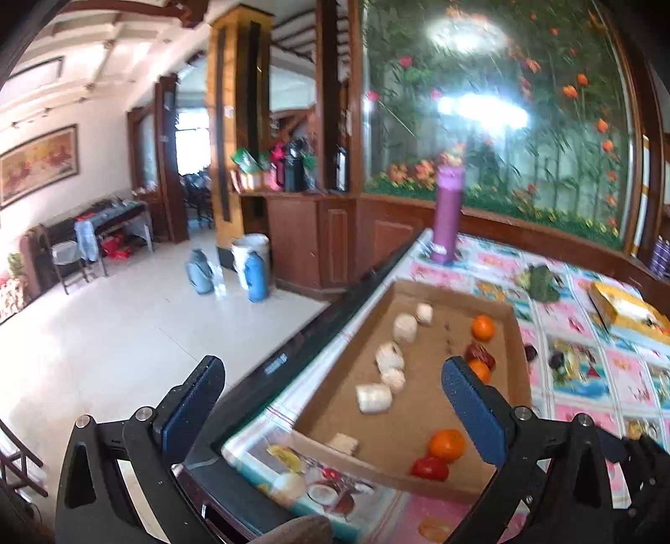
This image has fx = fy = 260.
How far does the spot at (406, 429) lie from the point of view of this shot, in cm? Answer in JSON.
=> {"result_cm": 21.1}
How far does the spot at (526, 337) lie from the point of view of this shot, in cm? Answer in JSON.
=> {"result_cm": 31.4}
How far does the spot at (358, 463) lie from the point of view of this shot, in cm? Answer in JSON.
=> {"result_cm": 15.1}
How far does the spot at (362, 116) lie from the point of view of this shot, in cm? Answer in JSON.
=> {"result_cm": 132.7}
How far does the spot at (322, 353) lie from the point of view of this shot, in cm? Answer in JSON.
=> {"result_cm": 31.8}
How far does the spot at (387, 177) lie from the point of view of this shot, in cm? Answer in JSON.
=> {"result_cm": 145.4}
